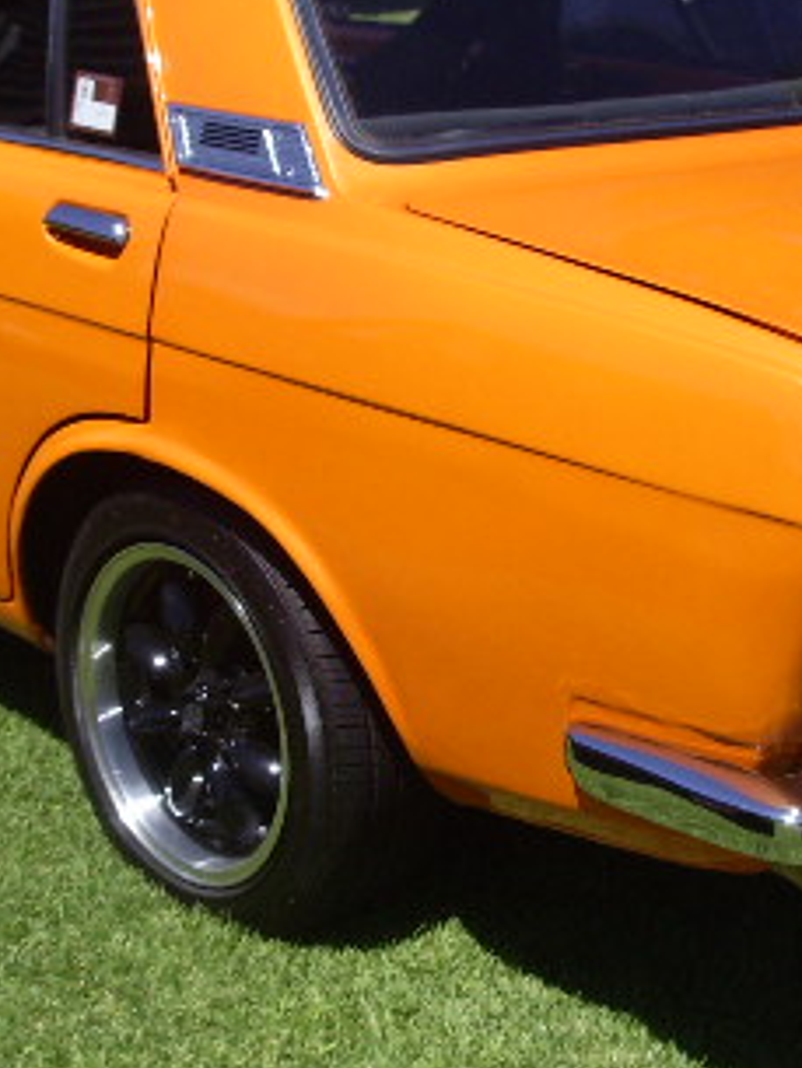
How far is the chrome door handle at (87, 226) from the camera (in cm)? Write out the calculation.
Edges: (43, 218), (129, 242)
True span ≈ 10.8 cm
Span in pixels = √((129 - 43)² + (242 - 218)²) = 89 px
Focal length ≈ 2260 px
Depth = focal length · true span / span in pixels = 2260 · 10.8 / 89 = 274.2 cm
